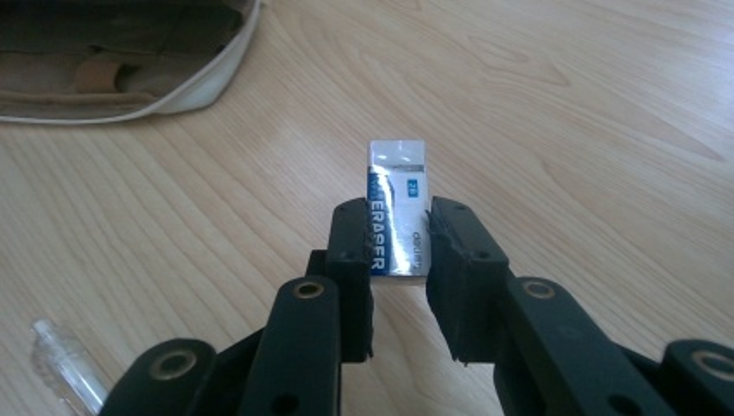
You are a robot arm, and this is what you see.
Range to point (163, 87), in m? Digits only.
0.204

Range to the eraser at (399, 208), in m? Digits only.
0.096

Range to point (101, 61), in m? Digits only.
0.216

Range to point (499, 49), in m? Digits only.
0.205

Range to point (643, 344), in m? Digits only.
0.132

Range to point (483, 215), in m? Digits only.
0.160

